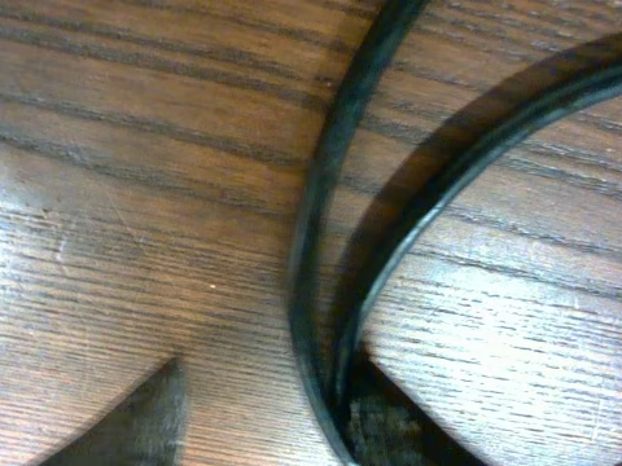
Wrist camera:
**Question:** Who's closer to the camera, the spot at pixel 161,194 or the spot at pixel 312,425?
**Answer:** The spot at pixel 161,194

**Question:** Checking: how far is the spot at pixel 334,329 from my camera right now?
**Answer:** 92 millimeters

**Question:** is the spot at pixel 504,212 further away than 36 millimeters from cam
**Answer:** Yes

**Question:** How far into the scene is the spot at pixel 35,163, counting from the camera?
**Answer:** 75 millimeters

